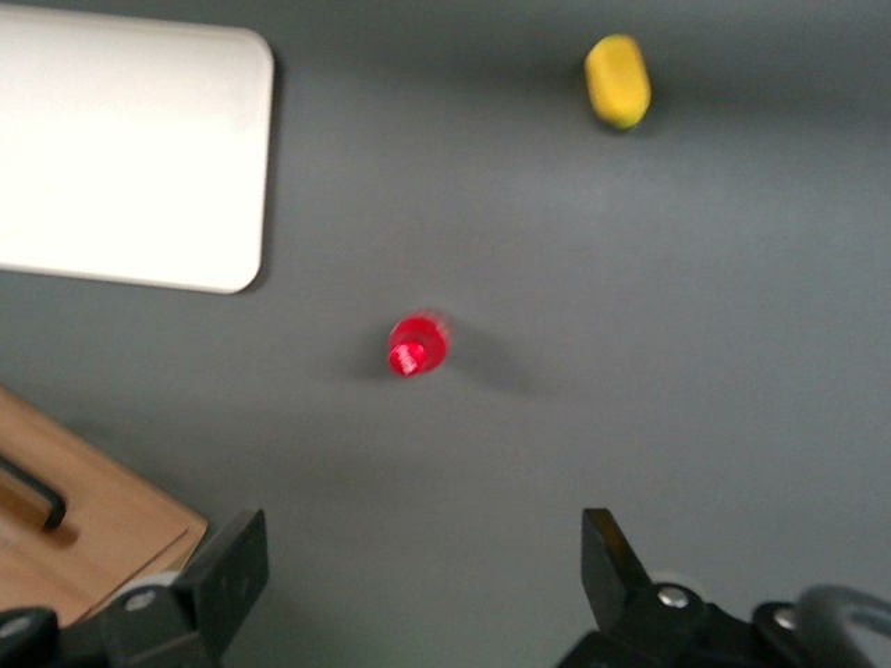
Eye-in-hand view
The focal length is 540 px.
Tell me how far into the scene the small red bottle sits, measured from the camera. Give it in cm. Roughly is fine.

about 43cm

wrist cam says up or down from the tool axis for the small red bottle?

up

